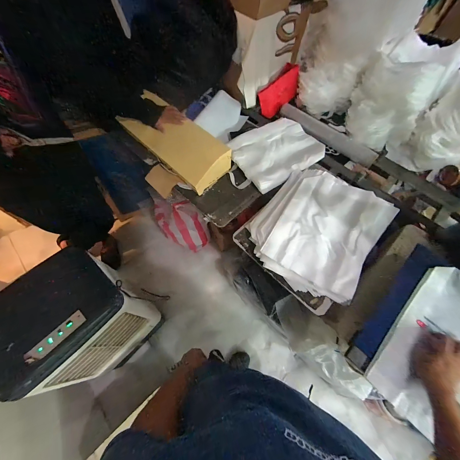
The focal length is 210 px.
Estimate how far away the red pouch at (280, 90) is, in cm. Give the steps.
Opposite edges: (260, 110), (299, 72)
Real size ~ 27.2 cm
Size in pixels = sqrt((299 - 260)**2 + (110 - 72)**2) = 54 px
Depth = focal length * real size / size in pixels = 210 * 27.2 / 54 = 105.8 cm
